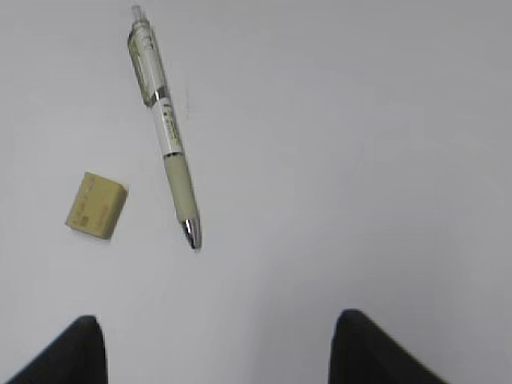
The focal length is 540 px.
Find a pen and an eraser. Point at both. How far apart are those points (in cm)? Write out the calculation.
Pen: at (142, 46), depth ~ 30.8 cm
Eraser: at (99, 202), depth ~ 28.9 cm
Gap in the image plane ~ 9.3 cm
Depth gap = 30.8 - 28.9 = 1.9 cm
Total distance = sqrt(gap in the image plane**2 + depth gap**2) = sqrt(9.3**2 + 1.9**2) = 9.5 cm
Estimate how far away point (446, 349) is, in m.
0.30
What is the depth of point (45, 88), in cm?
31.1
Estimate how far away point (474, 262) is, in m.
0.30
